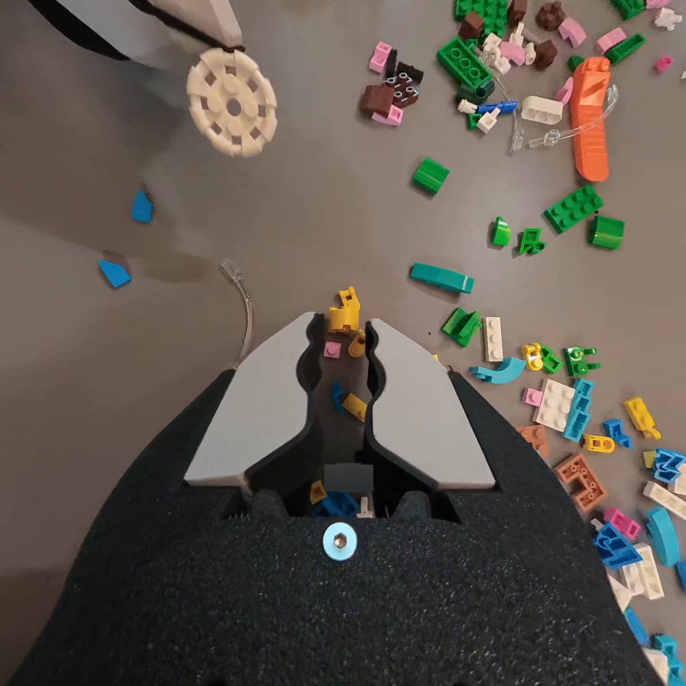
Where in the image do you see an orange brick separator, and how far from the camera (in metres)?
[590,118], 0.170 metres

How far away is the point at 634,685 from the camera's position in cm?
3.9

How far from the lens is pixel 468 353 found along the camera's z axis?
15.7 cm

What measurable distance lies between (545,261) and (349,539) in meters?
0.182

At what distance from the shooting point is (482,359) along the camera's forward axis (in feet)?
0.516

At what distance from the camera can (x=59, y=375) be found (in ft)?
0.464

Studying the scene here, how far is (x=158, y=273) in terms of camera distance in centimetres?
15.0

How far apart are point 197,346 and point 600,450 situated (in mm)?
216

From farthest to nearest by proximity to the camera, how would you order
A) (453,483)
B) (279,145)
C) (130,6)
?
1. (279,145)
2. (130,6)
3. (453,483)

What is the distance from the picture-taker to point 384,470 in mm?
71

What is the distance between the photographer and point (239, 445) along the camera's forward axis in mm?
69

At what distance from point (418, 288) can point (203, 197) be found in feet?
0.418

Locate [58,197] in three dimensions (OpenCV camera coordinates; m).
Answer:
(-0.149, -0.076, 0.151)

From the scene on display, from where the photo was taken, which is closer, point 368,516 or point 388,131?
point 368,516

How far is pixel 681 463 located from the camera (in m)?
0.148

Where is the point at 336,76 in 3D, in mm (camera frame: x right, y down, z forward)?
(-4, -157, 169)

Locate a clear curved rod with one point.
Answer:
(250, 322)

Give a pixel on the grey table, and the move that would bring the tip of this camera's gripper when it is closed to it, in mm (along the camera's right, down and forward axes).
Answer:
(259, 223), offset (-46, -55, 14)

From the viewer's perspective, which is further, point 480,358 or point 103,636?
point 480,358

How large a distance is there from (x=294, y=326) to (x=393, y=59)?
17.3cm
